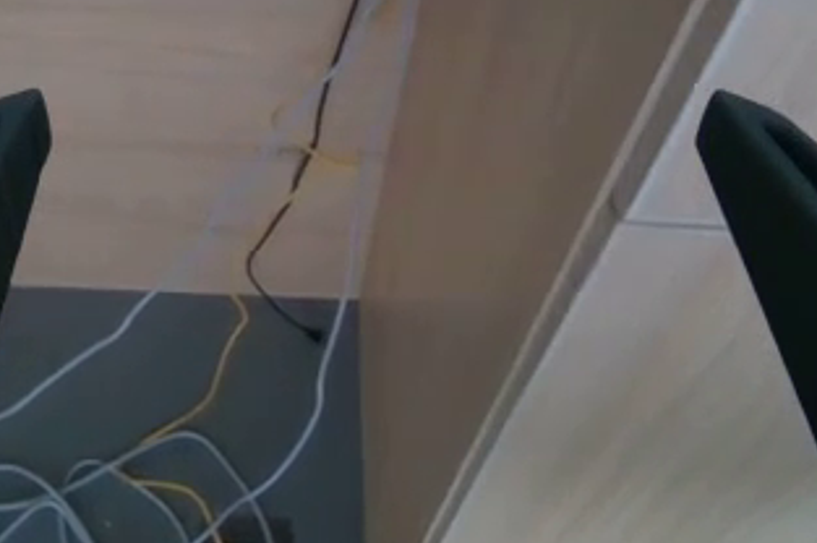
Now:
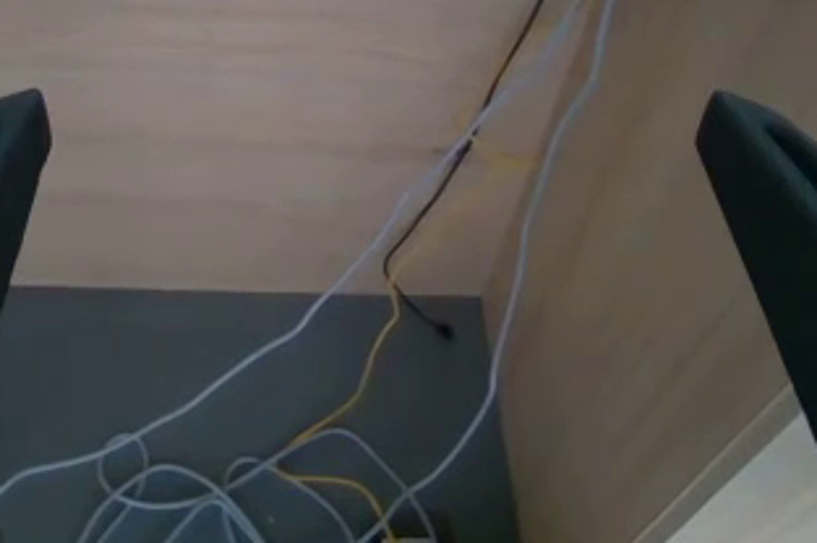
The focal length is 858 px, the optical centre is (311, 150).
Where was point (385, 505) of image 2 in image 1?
[215, 511]
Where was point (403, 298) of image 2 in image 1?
[264, 300]
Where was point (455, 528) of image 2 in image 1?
[294, 537]
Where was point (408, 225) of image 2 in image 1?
[265, 226]
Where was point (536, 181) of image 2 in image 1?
[381, 183]
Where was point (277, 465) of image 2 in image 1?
[121, 468]
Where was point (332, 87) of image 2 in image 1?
[158, 83]
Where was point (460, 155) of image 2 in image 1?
[307, 155]
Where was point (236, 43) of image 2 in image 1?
[50, 36]
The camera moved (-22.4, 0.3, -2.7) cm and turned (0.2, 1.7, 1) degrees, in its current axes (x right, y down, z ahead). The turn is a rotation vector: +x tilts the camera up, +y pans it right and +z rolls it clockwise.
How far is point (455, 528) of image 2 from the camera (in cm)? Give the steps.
Same point in image 1: (294, 537)
Lens distortion: small
Corrected for the turn = (294, 537) rotated by (-0.2, -1.7, -1) degrees = (275, 541)
Parallax in x = 275 - 455 = -180 px
Pixels from centre = 275 - 311 = -36 px
Depth = (focal length * move right - pixels from centre * move ahead) / parallax = (858 * (-22.4) - (-36) * (-2.7)) / (-180) = (-19219.2 - 97.2) / (-180) = -19316.4 / (-180) = 107.3 cm
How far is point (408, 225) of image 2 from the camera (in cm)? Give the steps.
Same point in image 1: (265, 226)
Lens distortion: small
Corrected for the turn = (265, 226) rotated by (-0.2, -1.7, -1) degrees = (241, 230)
Parallax in x = 241 - 408 = -167 px
Pixels from centre = 241 - 311 = -70 px
Depth = (focal length * move right - pixels from centre * move ahead) / parallax = (858 * (-22.4) - (-70) * (-2.7)) / (-167) = (-19219.2 - 189) / (-167) = -19408.2 / (-167) = 116.2 cm
